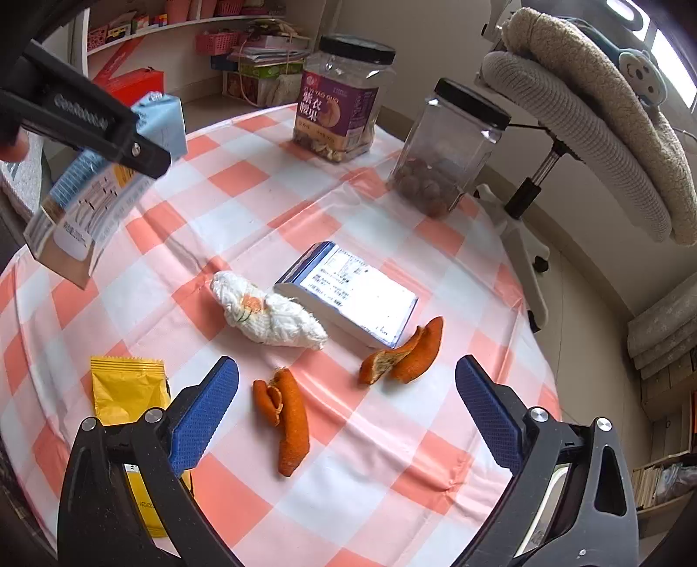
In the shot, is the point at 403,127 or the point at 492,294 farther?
the point at 403,127

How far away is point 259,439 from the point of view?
0.485 ft

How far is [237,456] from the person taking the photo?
0.14 meters

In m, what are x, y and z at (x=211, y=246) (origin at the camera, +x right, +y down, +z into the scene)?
(-0.123, -0.035, 0.217)

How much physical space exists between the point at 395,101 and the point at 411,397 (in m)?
1.22

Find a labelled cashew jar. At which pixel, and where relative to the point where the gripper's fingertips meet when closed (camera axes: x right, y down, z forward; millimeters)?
(338,100), offset (-13, -251, 131)

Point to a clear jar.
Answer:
(448, 148)

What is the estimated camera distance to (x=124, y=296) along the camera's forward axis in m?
0.17

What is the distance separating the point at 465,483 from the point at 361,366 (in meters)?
0.13

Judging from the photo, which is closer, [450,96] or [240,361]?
[240,361]

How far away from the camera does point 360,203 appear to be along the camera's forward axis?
0.959 ft

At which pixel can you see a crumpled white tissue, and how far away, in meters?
[266,316], 0.172 meters

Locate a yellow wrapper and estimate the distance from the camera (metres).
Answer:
(129, 392), 0.125 metres

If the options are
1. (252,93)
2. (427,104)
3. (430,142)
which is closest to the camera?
(427,104)

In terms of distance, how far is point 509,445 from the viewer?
2.37 inches

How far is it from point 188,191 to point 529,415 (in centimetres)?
33.2

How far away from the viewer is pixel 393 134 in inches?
42.78

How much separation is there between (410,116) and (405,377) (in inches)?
46.71

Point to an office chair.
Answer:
(579, 144)

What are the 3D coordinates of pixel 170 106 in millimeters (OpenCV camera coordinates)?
(-102, -102, 102)

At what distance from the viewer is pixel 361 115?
28.1 centimetres

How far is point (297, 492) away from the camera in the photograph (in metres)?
0.13
